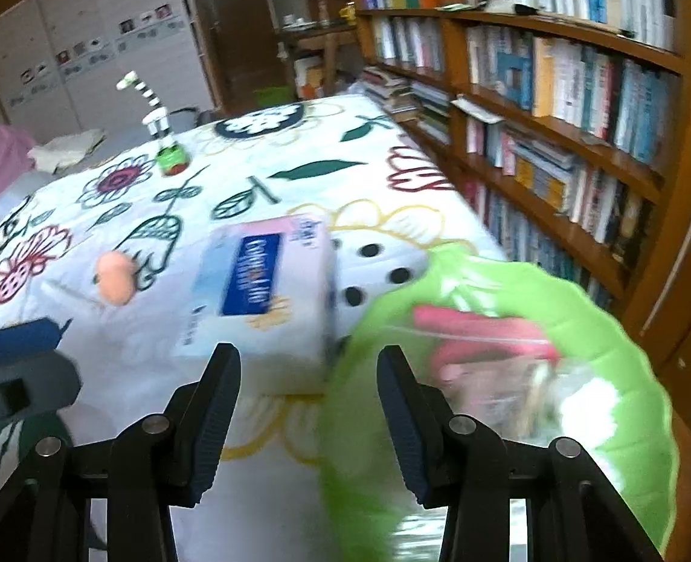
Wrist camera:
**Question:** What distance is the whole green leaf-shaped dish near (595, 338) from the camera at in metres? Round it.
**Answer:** 0.2 meters

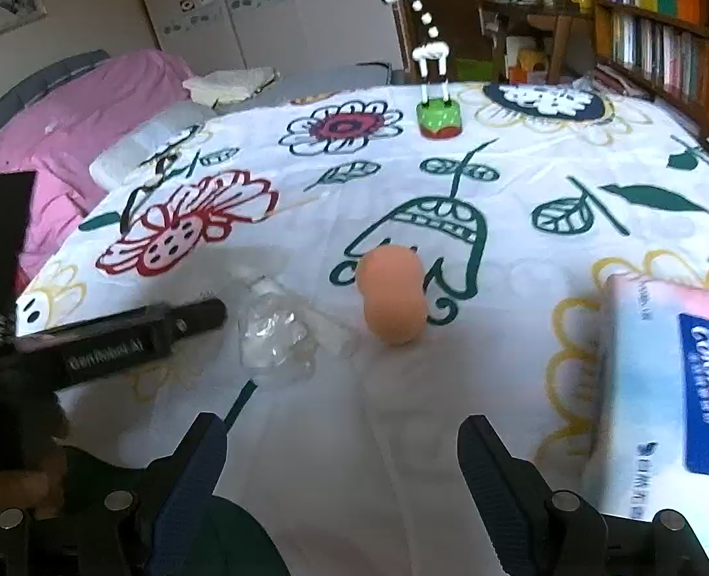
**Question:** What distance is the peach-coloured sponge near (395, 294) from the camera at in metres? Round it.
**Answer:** 0.2 meters

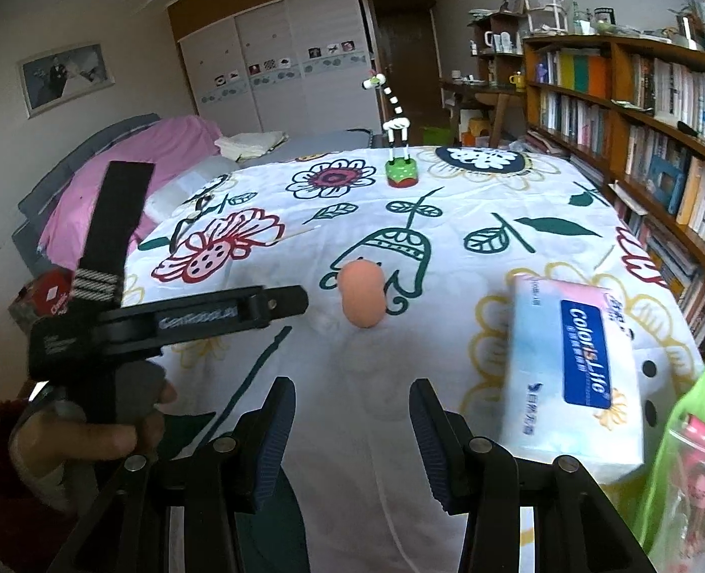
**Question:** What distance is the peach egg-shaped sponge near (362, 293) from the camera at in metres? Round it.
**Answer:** 0.2 meters

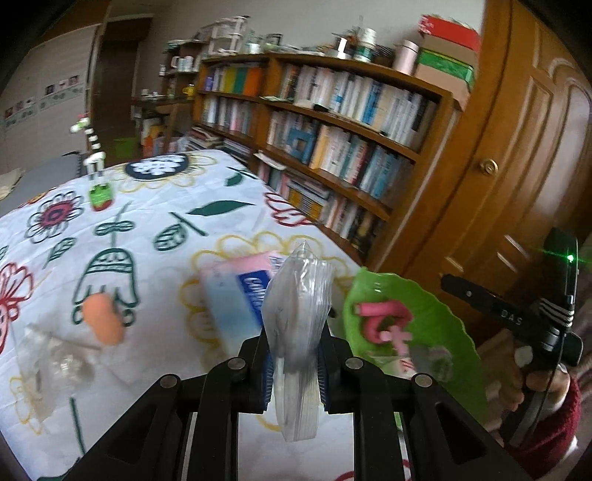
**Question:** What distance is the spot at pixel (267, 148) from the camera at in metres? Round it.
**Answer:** 1.0 meters

